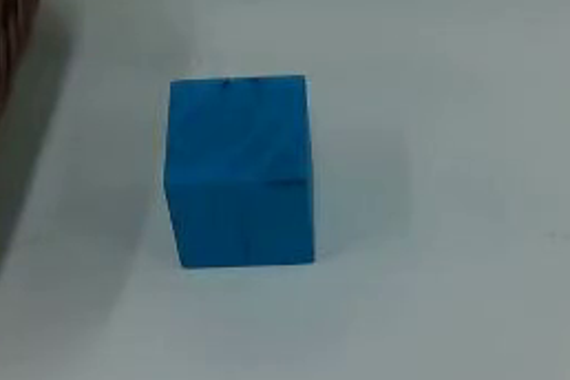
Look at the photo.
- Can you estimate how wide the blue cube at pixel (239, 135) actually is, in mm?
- Close to 49 millimeters.
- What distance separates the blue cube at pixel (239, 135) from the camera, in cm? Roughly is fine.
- Roughly 46 centimeters from the viewpoint.
